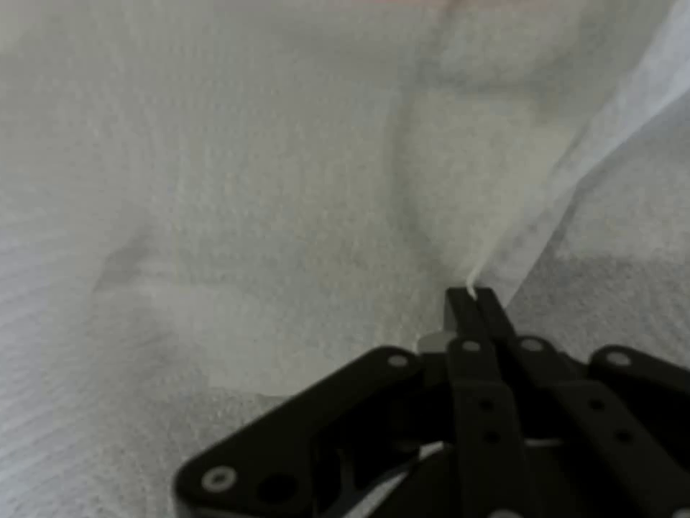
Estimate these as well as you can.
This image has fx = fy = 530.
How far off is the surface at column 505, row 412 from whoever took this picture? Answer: approx. 0.093 meters
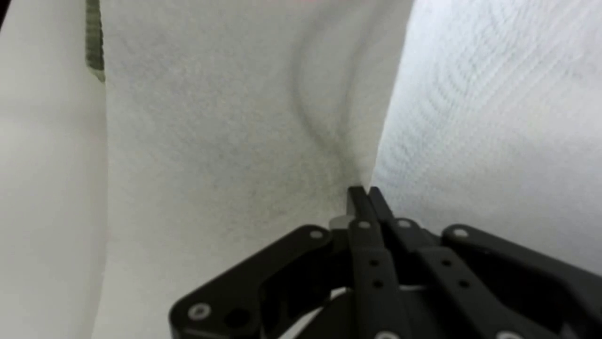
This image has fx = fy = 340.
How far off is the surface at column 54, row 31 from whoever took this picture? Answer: approx. 0.219 meters
